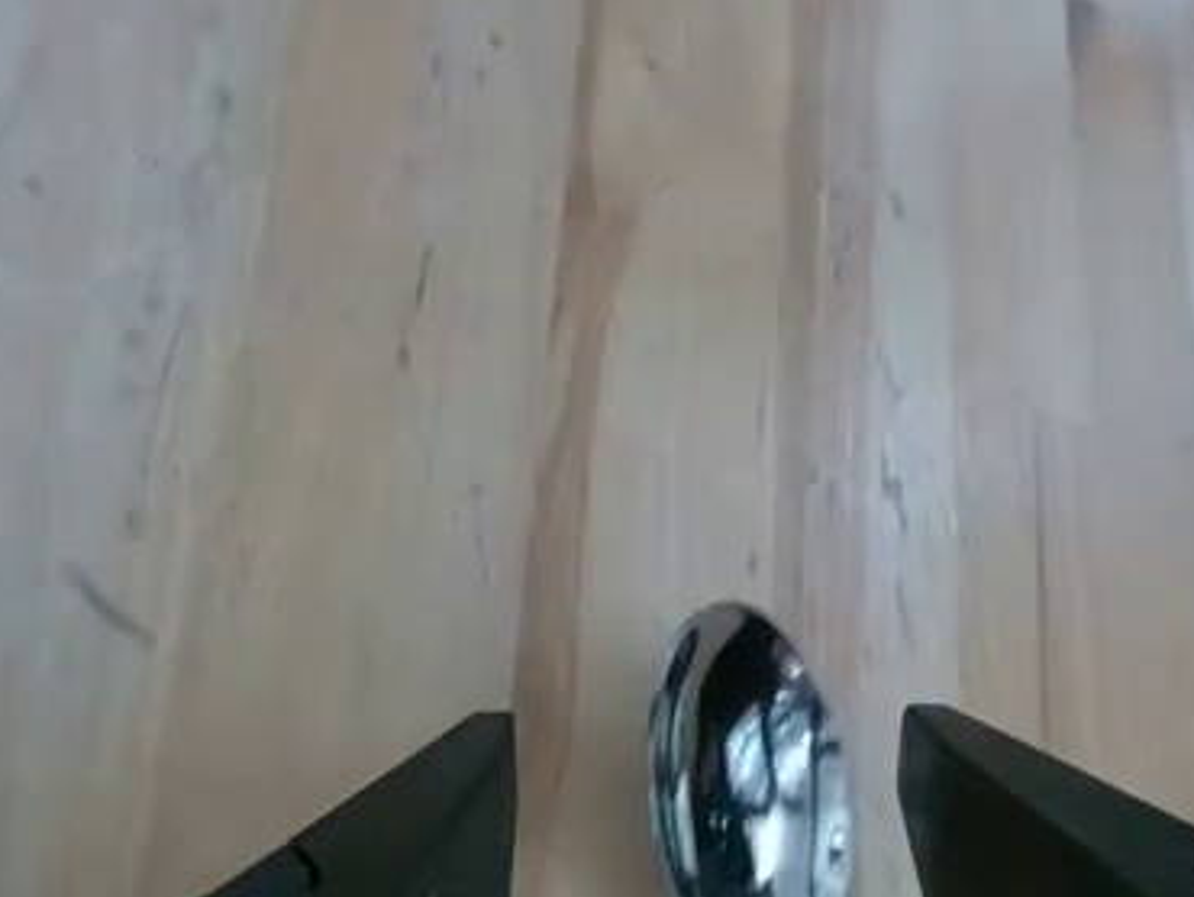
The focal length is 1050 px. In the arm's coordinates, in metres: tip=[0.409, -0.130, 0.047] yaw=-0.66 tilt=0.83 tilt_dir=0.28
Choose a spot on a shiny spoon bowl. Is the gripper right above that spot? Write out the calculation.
Shiny spoon bowl: at (743, 788)
Going straight down, the gripper lands at: (487, 778)
Offset right in the image ≈ 0.029 m
Offset up in the image ≈ -0.002 m
Image right, in the arm's axes = (cos(yaw), sin(yaw)) = (cos(-0.66), sin(-0.66)) = (0.790, -0.613)
Image up, in the arm's axes = (-sin(yaw), cos(yaw)) = (0.613, 0.790)
Move = offset right × image right + offset up × image up = 0.029 × (0.790, -0.613) + (-0.002) × (0.613, 0.790) = (0.022, -0.019) m
New position = tip + move = (0.409, -0.130) + (0.022, -0.019) = (0.431, -0.149) m
Length of the move = √(0.022² + (-0.019)²) = 0.029 m
Lined up (within 0.02 m)? 0.029 ≥ 0.02, so no
